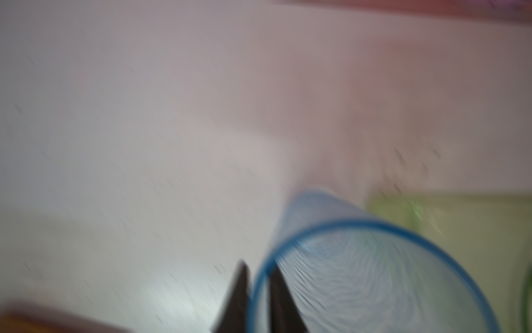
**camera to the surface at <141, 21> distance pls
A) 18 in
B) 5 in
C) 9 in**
C)

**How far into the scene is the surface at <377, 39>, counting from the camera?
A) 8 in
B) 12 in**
A)

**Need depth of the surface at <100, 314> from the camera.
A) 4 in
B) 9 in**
B)

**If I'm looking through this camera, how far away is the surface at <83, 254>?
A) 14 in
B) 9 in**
B)

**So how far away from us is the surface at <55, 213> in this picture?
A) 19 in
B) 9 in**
B)

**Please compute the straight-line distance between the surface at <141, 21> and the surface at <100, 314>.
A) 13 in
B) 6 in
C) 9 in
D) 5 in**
A)

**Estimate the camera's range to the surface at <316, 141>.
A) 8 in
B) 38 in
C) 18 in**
A)

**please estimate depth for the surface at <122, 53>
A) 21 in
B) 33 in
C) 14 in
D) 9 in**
D)

